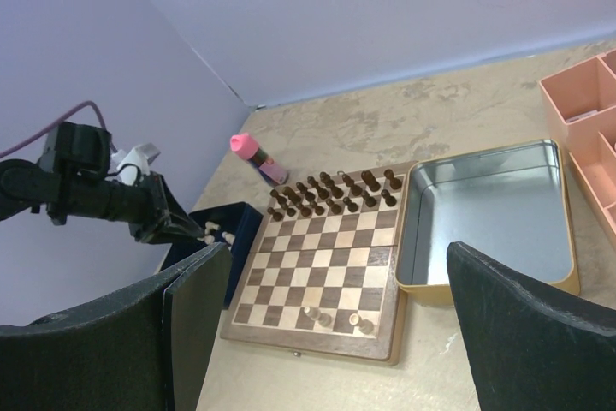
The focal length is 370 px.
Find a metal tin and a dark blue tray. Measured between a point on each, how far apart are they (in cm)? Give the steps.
Metal tin: at (487, 200), depth: about 48.0 cm
Dark blue tray: at (245, 214), depth: about 65.2 cm
Offset in the image plane: about 35.8 cm
Depth offset = 65.2 - 48.0 = 17.2 cm
Straight-line distance = sqrt(offset in the image plane^2 + depth offset^2) = sqrt(35.8^2 + 17.2^2) = 39.7 cm
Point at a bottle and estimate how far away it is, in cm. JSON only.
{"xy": [245, 145], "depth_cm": 65.6}
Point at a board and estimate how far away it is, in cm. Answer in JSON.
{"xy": [322, 257], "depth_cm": 54.1}
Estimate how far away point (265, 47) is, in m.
0.825
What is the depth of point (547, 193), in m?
0.441
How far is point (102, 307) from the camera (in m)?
0.083
